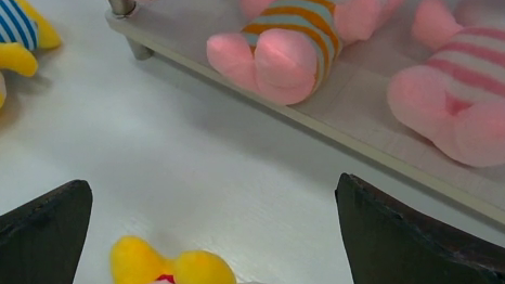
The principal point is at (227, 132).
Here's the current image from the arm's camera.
quick one: x, y, z of the pink-striped pink toy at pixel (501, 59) from the camera in mm? axes x right, y down, z forward.

171, -45, 264

